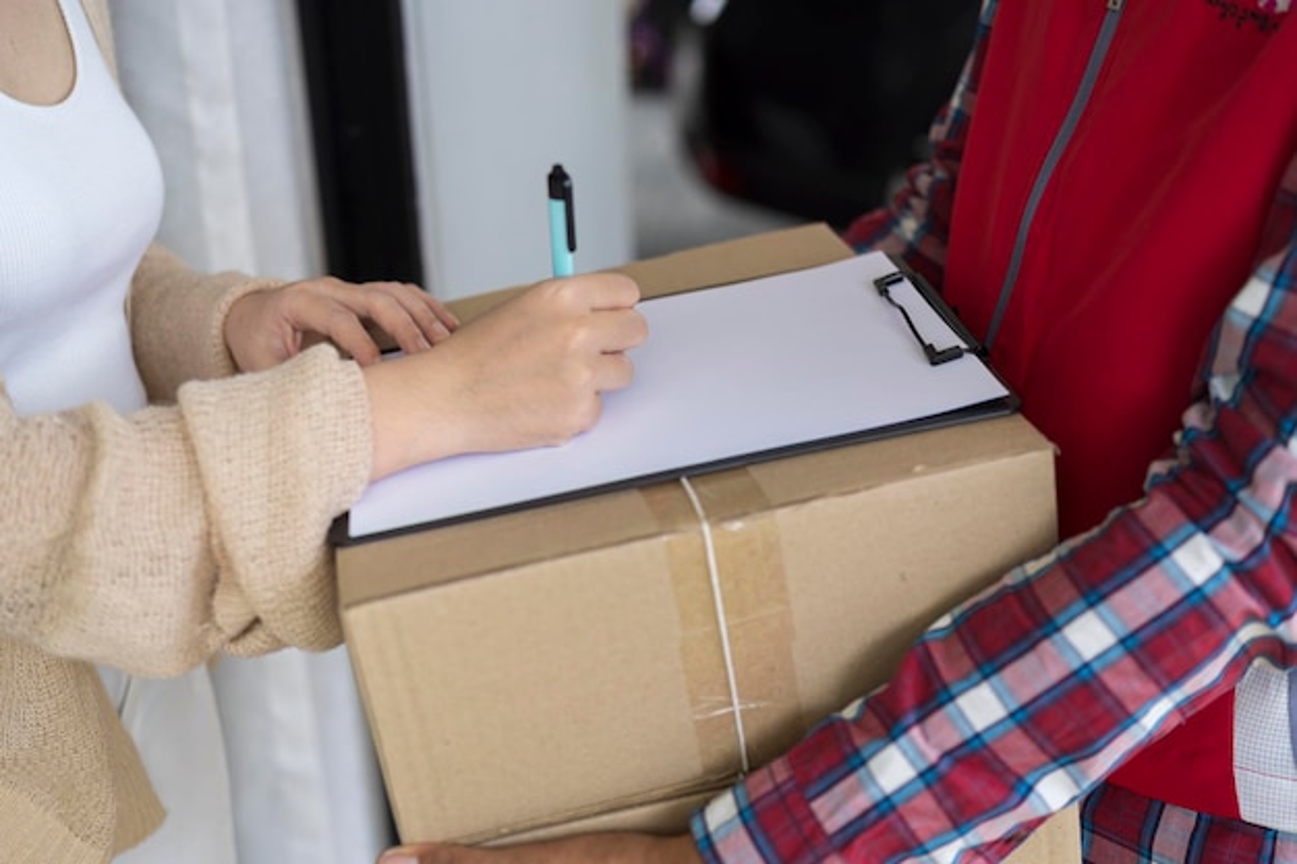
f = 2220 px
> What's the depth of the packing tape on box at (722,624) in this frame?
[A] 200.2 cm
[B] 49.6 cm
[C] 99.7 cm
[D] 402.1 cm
[C]
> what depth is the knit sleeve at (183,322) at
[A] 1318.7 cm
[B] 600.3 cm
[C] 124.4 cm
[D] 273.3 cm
[C]
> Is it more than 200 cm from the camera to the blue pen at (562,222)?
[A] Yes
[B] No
[B]
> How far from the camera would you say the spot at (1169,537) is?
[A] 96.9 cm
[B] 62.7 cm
[A]
